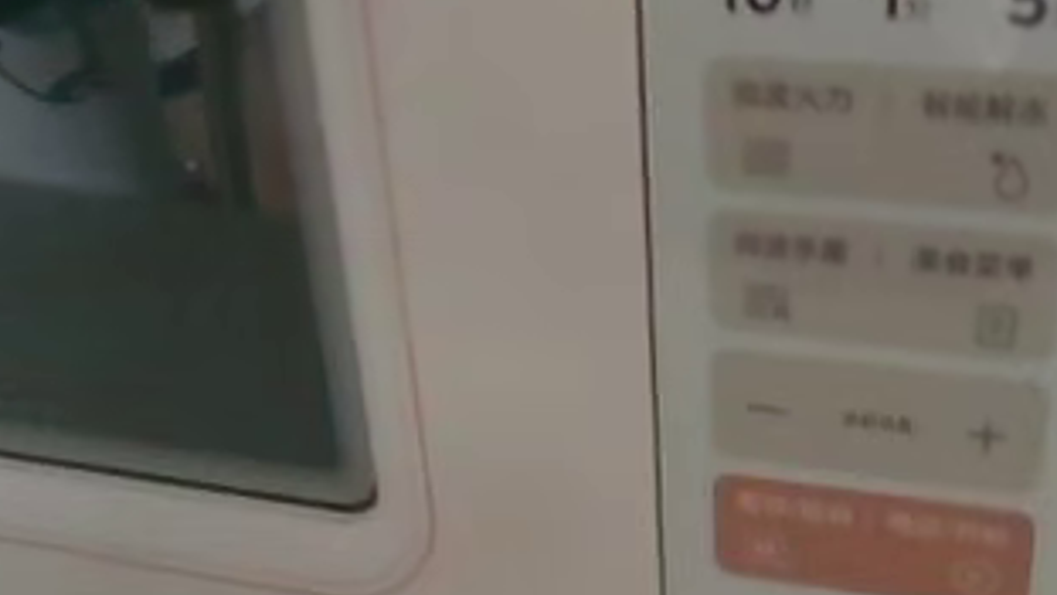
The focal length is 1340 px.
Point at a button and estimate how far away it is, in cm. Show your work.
Location: (807, 413)
Edge pixels: (714, 404), (1041, 439)
Size in pixels = sqrt((1041 - 714)^2 + (439 - 404)^2) = 329 px
Real size ≈ 5.6 cm
Distance = focal length * real size / size in pixels = 1340 * 5.6 / 329 = 22.8 cm
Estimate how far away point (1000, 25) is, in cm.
19.5
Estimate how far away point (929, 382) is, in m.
0.223
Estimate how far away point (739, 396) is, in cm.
23.4
